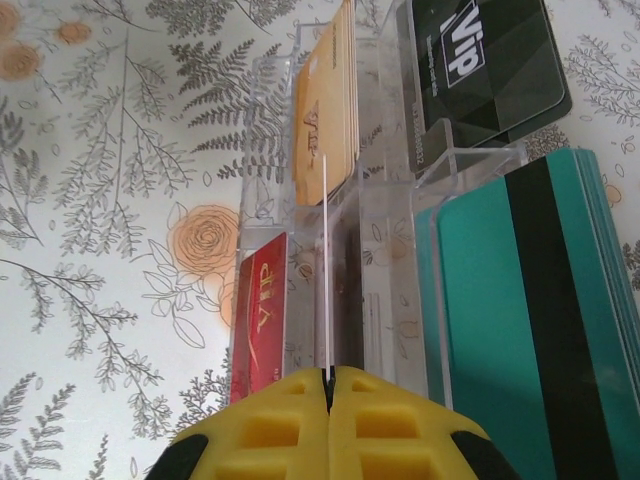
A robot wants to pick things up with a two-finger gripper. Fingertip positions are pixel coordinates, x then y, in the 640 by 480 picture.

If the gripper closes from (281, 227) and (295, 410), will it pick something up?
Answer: Yes

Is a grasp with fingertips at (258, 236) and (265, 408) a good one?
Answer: Yes

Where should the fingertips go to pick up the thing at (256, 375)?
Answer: [[222, 318], [317, 319]]

